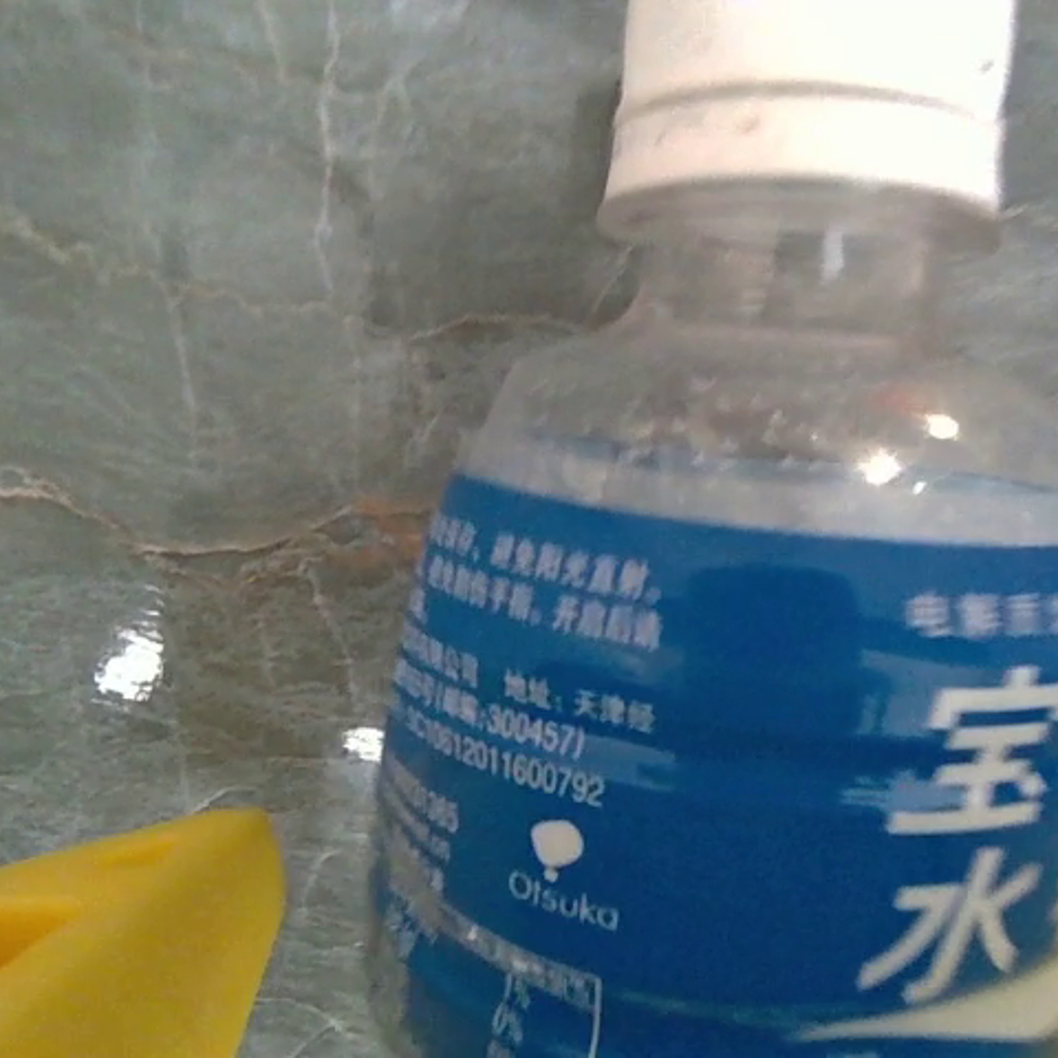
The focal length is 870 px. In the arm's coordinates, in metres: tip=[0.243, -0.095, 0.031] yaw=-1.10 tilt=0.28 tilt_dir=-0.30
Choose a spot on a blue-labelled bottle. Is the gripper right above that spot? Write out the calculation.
Blue-labelled bottle: at (779, 644)
Where the gripper would land: (619, 756)
Gap right in the image ≈ 0.004 m
Gap up in the image ≈ 0.035 m
Image right, in the arm's axes = (cos(yaw), sin(yaw)) = (cos(-1.10), sin(-1.10)) = (0.454, -0.891)
Image up, in the arm's axes = (-sin(yaw), cos(yaw)) = (0.891, 0.454)
Move = gap right · image right + gap up · image up = 0.004 · (0.454, -0.891) + 0.035 · (0.891, 0.454) = (0.033, 0.012) m
New position = tip + move = (0.243, -0.095) + (0.033, 0.012) = (0.276, -0.083) m
Length of the move = √(0.033² + 0.012²) = 0.035 m
Lined up (within 0.02 m)? 0.035 ≥ 0.02, so no
